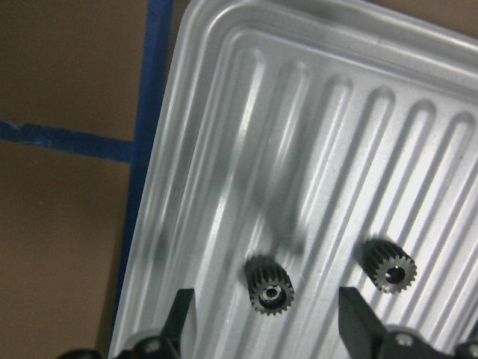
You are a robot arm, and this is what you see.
(1) I need to line up with the ribbed metal tray at (225, 113). How far sideways?
Solution: left 18 mm
(2) Robot, how far up or down in your own frame do you need to shift to line up with the ribbed metal tray at (225, 113)?
Solution: up 87 mm
(3) How far does the camera sit from the ribbed metal tray at (225, 113)?
Solution: 151 mm
